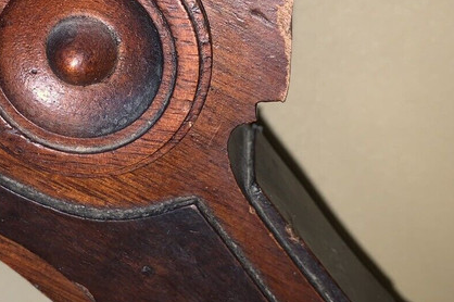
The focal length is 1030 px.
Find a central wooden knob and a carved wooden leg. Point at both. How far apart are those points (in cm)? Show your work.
Central wooden knob: pixel (77, 55), depth ≈ 24.1 cm
Carved wooden leg: pixel (138, 164), depth ≈ 25.0 cm
Offset across the image ≈ 3.0 cm
Depth offset = 25.0 - 24.1 = 0.9 cm
Straight-line distance = √(offset across the image² + depth offset²) = √(3.0² + 0.9²) = 3.1 cm
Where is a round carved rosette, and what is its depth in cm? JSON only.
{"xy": [80, 47], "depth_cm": 24.2}
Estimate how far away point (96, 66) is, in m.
0.242
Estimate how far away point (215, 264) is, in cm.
25.5
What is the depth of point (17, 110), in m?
0.251
